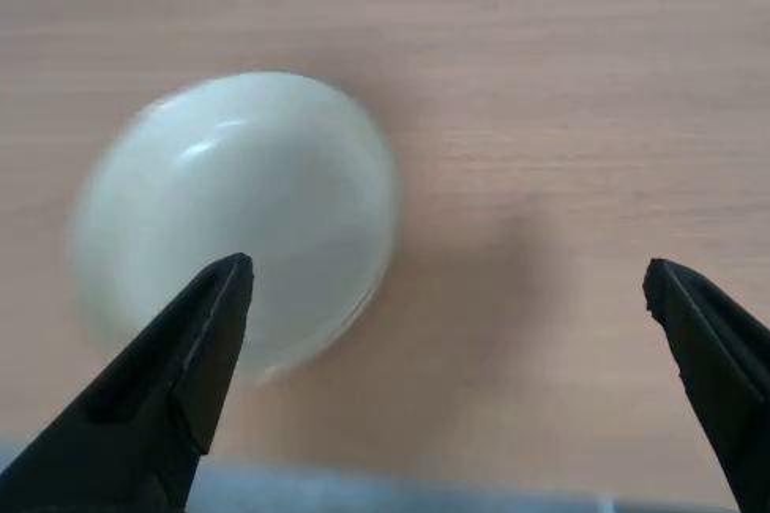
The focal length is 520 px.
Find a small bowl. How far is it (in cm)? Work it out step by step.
Location: (246, 168)
Endpoints: (85, 183), (389, 255)
Apparent size = √((389 − 85)² + (255 − 183)²) = 312 px
Real size ≈ 14.6 cm
Depth = focal length × real size ÷ apparent size = 520 × 14.6 ÷ 312 = 24.3 cm
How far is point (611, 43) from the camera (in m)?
0.256
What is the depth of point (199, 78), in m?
0.278
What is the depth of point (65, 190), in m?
0.258
